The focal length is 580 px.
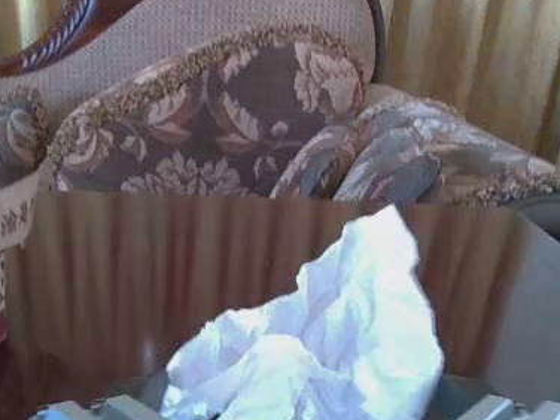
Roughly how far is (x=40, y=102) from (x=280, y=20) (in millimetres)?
605

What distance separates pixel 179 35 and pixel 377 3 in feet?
1.759

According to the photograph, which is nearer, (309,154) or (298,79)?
(309,154)

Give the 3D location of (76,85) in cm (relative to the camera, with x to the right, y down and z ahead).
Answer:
(-50.7, -30.9, 146.3)

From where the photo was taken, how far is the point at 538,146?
2.369 m

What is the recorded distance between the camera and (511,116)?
2.348 m

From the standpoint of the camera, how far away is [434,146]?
3.536 ft

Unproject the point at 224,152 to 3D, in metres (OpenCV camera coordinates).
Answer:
(-0.125, -0.127, 1.315)

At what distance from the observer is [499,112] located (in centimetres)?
233.8

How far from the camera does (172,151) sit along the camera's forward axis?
129.5 centimetres

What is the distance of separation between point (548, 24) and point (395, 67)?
1.974 feet

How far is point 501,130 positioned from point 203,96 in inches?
58.34

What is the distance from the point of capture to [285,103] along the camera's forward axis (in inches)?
51.82

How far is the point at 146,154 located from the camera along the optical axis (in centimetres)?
128.4

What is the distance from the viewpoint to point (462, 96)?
226.5cm

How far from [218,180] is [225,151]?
69 mm

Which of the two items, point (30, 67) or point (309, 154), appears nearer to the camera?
point (309, 154)

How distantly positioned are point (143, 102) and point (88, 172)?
0.643 feet

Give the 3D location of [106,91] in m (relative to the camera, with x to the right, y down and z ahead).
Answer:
(-0.396, -0.270, 1.341)

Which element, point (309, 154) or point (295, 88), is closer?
point (309, 154)

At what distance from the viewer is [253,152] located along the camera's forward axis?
52.07 inches
